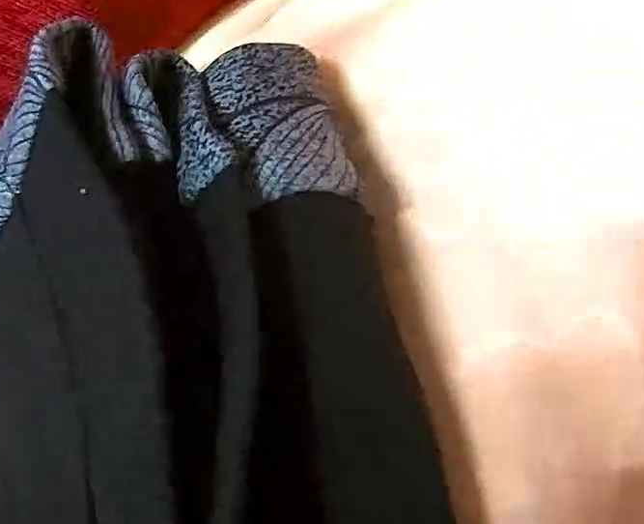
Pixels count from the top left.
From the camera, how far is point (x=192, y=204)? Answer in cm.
12.1 cm from the camera.

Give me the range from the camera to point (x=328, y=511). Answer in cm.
It's roughly 10.7 cm from the lens.

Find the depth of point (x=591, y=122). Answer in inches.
Looks like 5.3 in.

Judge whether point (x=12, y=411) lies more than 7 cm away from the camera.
yes

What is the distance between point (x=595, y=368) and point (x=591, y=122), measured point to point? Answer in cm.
5.8 cm or so.

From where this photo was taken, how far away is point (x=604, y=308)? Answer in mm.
Looks like 128 mm.

